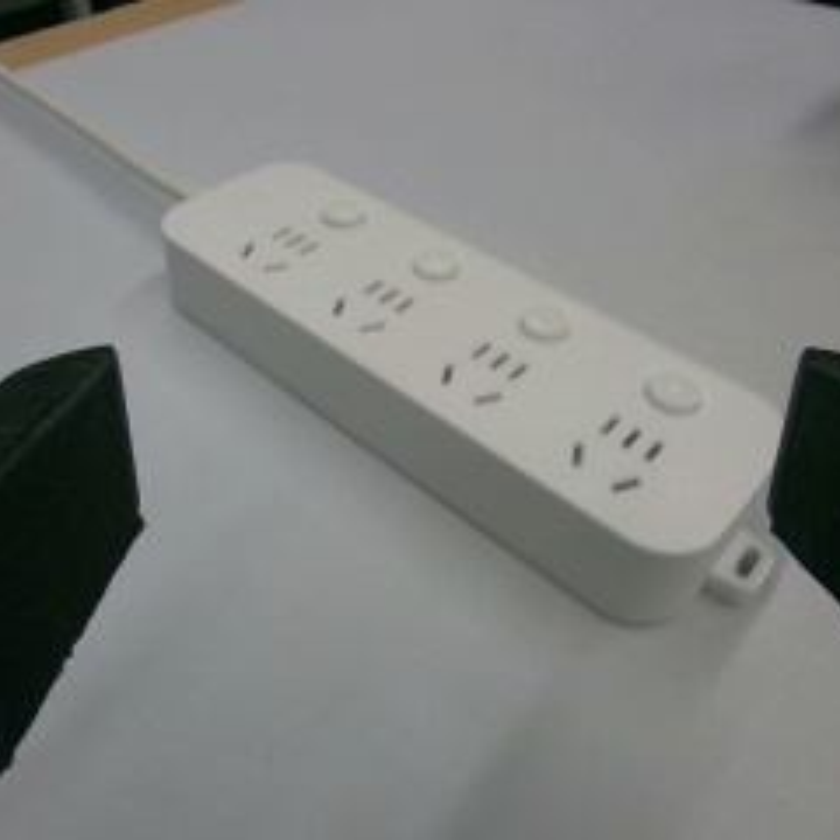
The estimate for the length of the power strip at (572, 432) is 21 cm.
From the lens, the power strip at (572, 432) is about 20 cm away.
